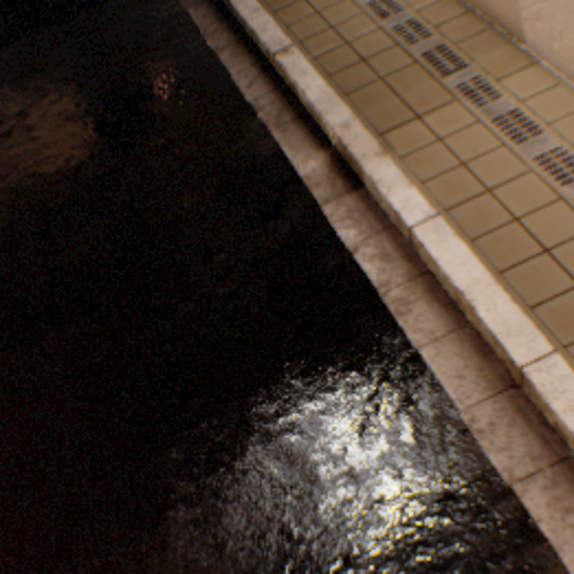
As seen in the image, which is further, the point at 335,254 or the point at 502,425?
the point at 335,254

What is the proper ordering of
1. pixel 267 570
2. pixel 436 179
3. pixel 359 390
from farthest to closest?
pixel 436 179, pixel 359 390, pixel 267 570

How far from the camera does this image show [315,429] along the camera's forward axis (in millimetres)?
4304

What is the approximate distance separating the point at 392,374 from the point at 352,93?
109 inches

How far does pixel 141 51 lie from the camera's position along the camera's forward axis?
26.4 ft

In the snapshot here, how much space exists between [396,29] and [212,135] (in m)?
1.89

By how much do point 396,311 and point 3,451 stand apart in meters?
2.89

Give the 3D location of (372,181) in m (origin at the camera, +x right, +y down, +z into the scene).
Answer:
(0.63, -0.74, 5.40)

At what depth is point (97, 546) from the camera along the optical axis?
4101mm

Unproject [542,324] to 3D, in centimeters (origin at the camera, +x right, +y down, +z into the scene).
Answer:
(151, 25, 419)

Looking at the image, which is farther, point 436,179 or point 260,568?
point 436,179

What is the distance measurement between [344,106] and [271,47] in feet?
4.35

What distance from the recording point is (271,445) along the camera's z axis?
4305 mm

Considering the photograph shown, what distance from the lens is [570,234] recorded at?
460cm

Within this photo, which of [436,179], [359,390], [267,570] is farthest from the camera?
[436,179]

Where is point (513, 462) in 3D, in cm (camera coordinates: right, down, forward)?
(126, 100, 385)

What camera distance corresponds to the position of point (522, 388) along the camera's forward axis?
4115 millimetres

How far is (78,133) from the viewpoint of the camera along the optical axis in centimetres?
727

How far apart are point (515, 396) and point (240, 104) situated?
4037 millimetres

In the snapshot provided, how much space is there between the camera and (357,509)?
3886mm

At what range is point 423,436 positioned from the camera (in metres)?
4.10

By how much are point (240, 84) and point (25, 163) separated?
7.40 ft

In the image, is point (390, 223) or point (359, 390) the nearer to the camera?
point (359, 390)
